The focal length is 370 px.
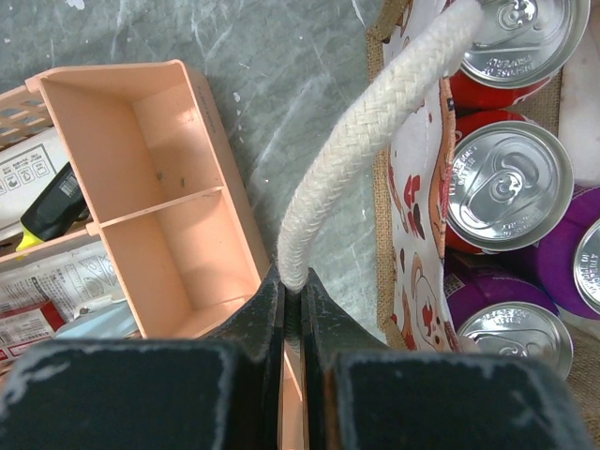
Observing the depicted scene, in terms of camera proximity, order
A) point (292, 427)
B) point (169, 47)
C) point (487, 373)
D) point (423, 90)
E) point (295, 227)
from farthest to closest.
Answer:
point (169, 47)
point (292, 427)
point (295, 227)
point (423, 90)
point (487, 373)

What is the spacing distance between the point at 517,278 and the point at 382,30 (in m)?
0.167

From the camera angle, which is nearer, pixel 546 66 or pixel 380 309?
pixel 546 66

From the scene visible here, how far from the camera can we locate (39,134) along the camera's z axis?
0.797 feet

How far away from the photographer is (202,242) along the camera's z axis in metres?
0.261

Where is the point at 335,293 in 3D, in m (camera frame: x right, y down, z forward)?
(0.028, 0.052, 0.286)

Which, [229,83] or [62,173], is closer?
[62,173]

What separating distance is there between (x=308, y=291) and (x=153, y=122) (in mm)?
215

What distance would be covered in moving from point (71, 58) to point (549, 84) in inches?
13.41

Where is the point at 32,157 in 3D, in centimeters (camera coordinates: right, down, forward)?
(-18.1, -4.8, 24.6)

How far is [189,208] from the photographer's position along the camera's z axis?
257 millimetres

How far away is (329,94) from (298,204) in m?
0.195

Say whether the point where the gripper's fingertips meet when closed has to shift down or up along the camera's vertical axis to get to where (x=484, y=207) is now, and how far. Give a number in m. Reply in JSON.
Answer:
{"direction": "up", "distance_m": 0.027}

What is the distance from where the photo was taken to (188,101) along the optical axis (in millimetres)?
266

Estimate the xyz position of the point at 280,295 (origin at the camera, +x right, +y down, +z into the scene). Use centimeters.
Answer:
(-0.6, 2.1, 11.5)

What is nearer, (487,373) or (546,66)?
(487,373)

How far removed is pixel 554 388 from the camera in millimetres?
31

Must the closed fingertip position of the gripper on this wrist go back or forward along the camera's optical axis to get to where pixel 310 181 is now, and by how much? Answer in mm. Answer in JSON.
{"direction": "back", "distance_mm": 67}

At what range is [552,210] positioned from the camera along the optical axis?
149mm

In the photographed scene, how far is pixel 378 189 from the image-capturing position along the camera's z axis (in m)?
0.264

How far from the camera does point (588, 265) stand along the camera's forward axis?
153 mm

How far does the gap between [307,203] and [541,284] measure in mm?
145

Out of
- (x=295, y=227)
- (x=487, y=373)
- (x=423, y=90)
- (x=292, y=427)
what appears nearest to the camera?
(x=487, y=373)

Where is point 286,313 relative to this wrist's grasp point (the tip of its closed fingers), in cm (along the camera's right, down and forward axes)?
(-0.5, 0.7, -3.9)

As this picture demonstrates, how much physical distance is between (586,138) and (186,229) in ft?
0.921

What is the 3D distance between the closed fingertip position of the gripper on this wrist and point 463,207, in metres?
0.073

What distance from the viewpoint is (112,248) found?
20.1 centimetres
